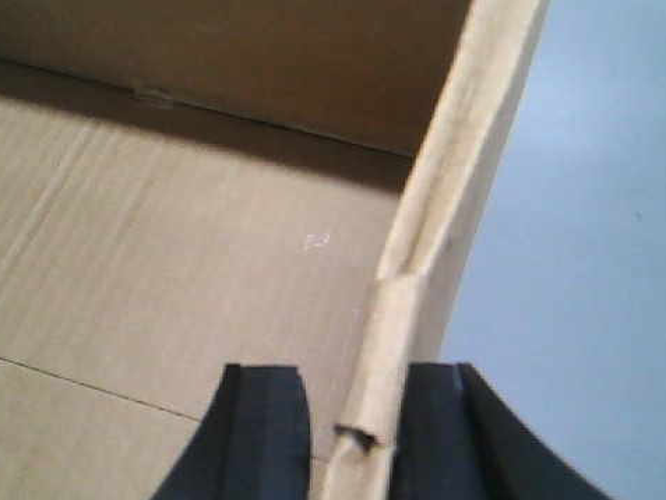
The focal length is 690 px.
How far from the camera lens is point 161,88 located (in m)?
0.34

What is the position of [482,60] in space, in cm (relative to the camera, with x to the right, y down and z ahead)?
(2.6, -3.3, 11.9)

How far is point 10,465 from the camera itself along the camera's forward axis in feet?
0.98

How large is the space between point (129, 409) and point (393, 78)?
0.18m

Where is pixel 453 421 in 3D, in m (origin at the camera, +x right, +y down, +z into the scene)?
(0.016, 0.023, 0.093)

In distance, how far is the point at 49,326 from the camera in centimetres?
32.3

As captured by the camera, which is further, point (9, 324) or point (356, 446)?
point (9, 324)

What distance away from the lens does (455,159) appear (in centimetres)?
11.1

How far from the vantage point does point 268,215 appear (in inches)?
12.49

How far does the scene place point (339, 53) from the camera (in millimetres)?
276

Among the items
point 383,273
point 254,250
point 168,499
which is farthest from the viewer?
point 254,250

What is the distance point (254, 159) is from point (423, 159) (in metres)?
0.23

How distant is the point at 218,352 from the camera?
291mm

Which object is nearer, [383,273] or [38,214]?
[383,273]

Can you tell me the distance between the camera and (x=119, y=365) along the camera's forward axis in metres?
0.32

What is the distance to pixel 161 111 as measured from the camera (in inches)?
13.54

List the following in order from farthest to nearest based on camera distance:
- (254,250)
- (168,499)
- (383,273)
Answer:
(254,250) > (383,273) > (168,499)

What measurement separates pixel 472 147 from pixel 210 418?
5.8 cm

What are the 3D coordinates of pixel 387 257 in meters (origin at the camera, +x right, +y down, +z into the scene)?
(0.009, 0.001, 0.109)

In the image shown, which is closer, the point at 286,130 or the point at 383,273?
the point at 383,273

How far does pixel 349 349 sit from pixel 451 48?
154mm

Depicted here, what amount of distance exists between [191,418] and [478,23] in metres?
0.23
